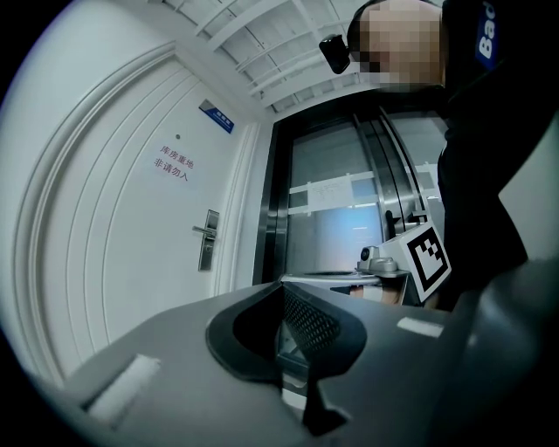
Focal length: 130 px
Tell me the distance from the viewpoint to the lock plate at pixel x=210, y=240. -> 66.5 centimeters.
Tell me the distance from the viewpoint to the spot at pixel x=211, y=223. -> 68.9 centimeters.
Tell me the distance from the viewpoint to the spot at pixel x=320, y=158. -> 106.3 centimeters.
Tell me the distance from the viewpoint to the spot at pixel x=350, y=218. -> 79.9 centimeters.
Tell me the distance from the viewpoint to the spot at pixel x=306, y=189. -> 104.4 centimeters.
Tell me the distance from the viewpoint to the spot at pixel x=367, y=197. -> 77.3 centimeters.
